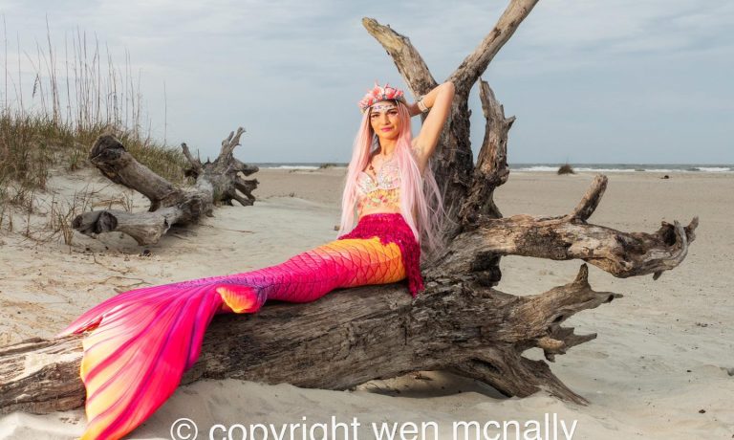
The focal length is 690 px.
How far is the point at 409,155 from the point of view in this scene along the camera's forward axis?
14.1ft

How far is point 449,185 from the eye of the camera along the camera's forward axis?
475 centimetres

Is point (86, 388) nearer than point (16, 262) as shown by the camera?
Yes

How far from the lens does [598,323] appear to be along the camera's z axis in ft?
21.2

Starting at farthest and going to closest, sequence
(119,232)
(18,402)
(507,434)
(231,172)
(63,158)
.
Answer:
1. (231,172)
2. (63,158)
3. (119,232)
4. (507,434)
5. (18,402)

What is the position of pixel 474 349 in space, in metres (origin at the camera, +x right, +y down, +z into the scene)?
(0.67, 0.80, 4.31)

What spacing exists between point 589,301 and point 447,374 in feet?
3.45

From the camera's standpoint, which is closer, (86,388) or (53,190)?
(86,388)

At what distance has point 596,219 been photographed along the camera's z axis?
12977mm

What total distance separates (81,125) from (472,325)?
720 cm

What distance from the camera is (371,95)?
14.6ft

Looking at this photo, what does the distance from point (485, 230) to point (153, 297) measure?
2231 millimetres

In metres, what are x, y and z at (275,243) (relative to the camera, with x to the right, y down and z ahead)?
(-1.07, 0.28, 8.17)

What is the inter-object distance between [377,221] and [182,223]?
4344 millimetres

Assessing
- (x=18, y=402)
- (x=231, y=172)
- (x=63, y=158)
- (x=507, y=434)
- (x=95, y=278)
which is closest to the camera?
(x=18, y=402)

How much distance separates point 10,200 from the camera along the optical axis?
22.4 ft

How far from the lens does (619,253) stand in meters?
4.13

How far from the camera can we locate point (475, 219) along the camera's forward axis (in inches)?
179

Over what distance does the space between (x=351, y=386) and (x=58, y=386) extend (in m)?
1.56

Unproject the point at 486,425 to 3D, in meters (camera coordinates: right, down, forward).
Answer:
(0.62, 1.06, 3.60)

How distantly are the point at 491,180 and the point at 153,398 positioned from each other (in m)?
2.64

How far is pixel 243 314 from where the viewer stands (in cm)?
348

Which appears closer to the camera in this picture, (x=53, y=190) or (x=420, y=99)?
(x=420, y=99)
